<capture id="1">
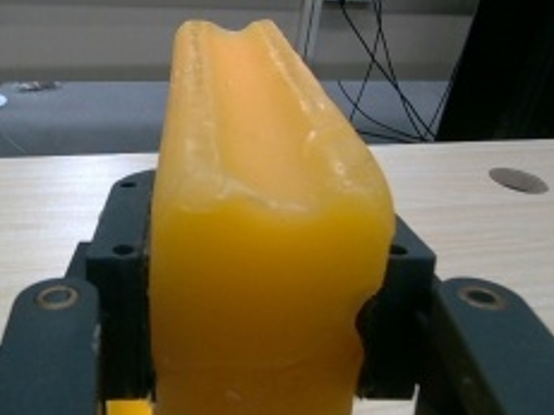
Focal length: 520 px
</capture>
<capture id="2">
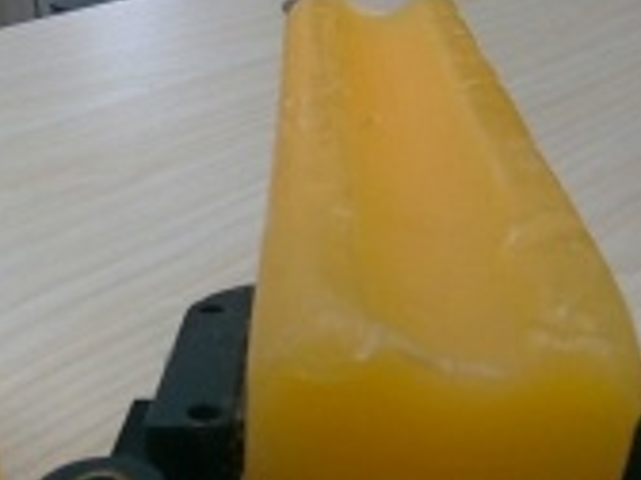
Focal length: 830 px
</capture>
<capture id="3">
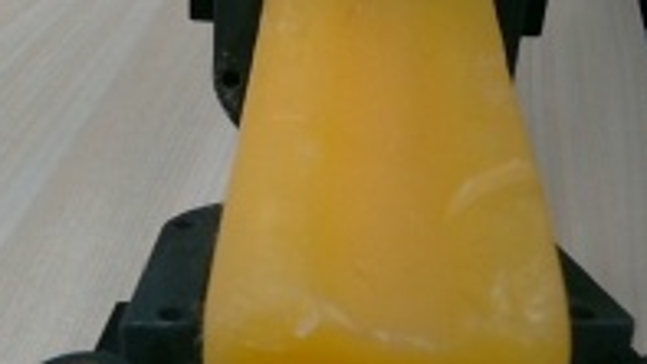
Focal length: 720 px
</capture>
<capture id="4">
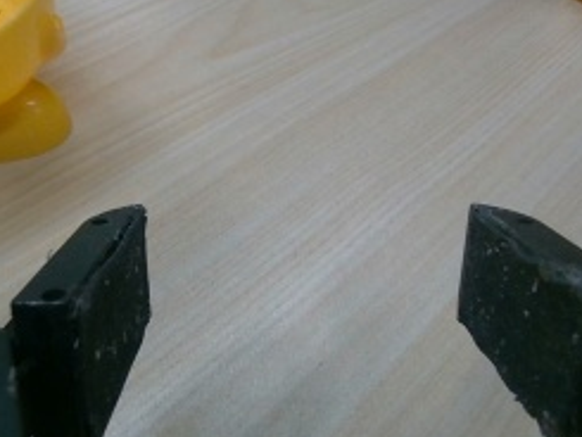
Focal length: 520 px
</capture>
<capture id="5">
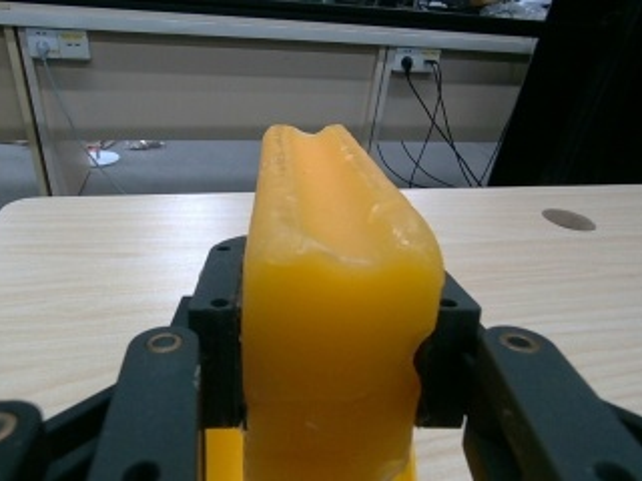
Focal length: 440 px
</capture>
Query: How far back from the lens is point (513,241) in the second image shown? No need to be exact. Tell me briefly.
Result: It's 8 centimeters away.
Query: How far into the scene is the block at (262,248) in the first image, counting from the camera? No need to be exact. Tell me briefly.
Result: About 7 centimeters from the camera.
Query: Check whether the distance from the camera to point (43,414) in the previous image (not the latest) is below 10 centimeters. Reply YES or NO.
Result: YES
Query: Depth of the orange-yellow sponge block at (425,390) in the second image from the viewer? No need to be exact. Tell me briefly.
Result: Depth: 6 centimeters.
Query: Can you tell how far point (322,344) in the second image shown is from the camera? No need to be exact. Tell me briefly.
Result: About 6 centimeters from the camera.
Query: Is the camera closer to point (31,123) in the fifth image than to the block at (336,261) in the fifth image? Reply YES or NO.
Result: NO
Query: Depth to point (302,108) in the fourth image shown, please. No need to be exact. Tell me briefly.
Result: It's about 20 centimeters away.
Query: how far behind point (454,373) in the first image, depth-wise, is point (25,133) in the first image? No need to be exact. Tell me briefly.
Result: The gap is 174 centimeters.
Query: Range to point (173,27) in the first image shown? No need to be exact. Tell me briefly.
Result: The depth is 153 centimeters.
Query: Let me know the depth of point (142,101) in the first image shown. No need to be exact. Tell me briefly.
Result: 221 centimeters or so.
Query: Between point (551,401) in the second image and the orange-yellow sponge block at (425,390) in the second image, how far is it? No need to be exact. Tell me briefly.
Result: Straight line: 1 centimeter.
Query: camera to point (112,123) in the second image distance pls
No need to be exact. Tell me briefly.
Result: About 41 centimeters.
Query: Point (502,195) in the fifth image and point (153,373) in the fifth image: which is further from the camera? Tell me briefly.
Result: Point (502,195) in the fifth image.
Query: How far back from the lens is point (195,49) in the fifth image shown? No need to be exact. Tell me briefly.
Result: 138 centimeters.
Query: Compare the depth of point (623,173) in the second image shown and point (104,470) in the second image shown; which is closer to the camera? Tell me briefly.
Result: Point (104,470) in the second image shown sits closer.
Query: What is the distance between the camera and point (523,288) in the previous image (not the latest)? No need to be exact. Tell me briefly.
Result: Point (523,288) in the previous image (not the latest) sits about 8 centimeters away.
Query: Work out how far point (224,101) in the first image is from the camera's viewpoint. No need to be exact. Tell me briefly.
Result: I'd estimate 9 centimeters.
